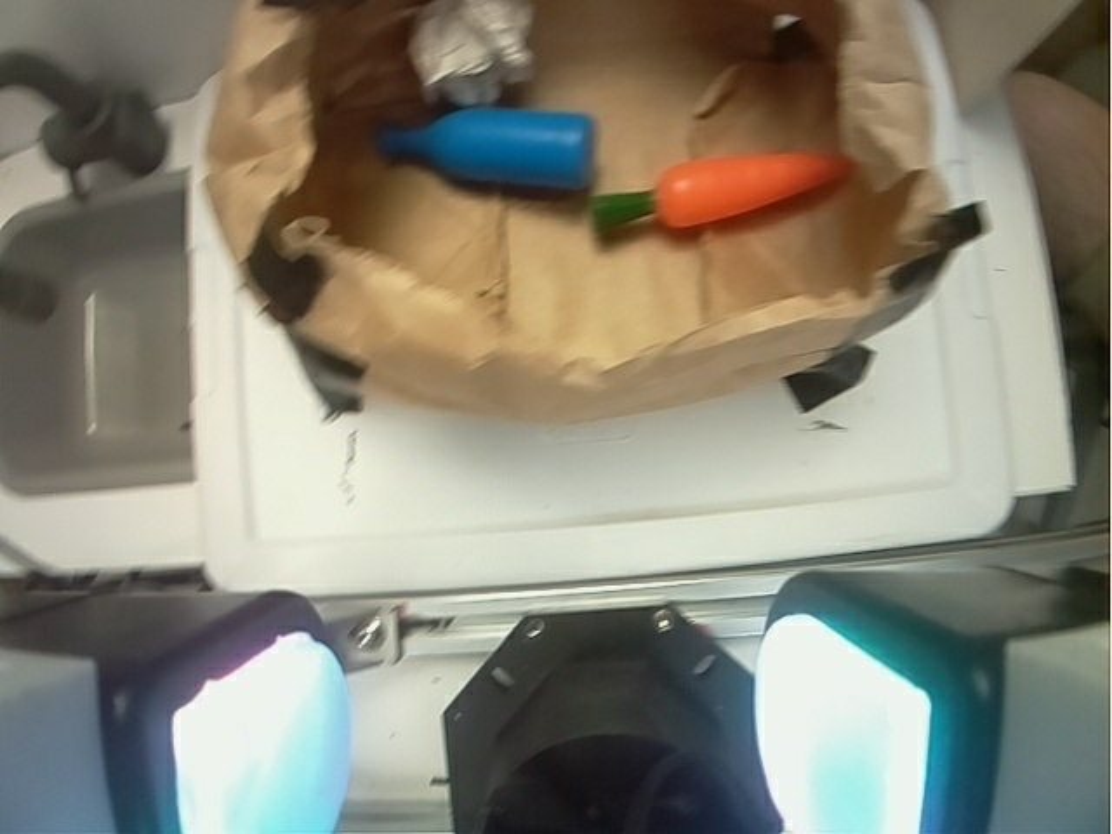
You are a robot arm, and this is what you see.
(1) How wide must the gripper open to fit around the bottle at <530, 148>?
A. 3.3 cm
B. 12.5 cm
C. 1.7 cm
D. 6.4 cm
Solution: A
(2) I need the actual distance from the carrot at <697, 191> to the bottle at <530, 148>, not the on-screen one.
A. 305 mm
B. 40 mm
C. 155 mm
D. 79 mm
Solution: D
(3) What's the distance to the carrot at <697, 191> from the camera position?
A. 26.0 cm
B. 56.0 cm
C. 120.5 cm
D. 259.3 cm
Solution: A
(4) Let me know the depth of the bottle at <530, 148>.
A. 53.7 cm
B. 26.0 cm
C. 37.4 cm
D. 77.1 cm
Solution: B
